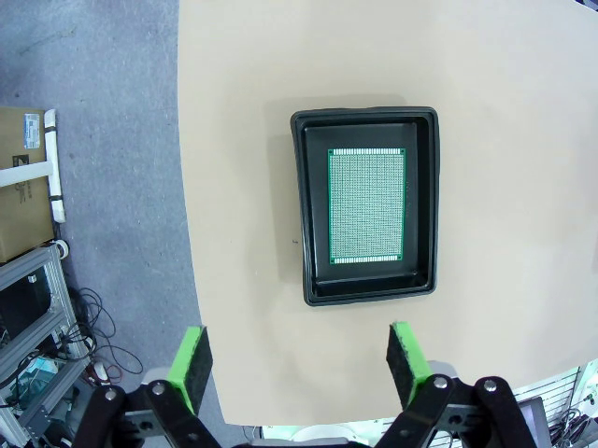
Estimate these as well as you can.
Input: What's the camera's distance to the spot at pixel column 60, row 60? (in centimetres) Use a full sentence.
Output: Relative to the camera, the spot at pixel column 60, row 60 sits at a depth of 104.7 cm.
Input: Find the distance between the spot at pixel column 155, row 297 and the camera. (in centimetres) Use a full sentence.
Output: From the viewpoint of this photo, the spot at pixel column 155, row 297 is 133.0 cm away.
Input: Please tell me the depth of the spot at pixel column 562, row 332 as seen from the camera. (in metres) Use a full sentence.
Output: The distance between the lens and the spot at pixel column 562, row 332 is 0.396 m.
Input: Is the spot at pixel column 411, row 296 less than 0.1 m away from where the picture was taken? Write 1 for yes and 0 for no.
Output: 0
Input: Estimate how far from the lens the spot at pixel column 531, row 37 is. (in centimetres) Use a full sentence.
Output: The spot at pixel column 531, row 37 lies at roughly 28.8 cm from the camera.
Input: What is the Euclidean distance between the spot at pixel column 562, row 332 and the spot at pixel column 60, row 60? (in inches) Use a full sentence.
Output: The Euclidean distance from the spot at pixel column 562, row 332 to the spot at pixel column 60, row 60 measures 71.3 in.
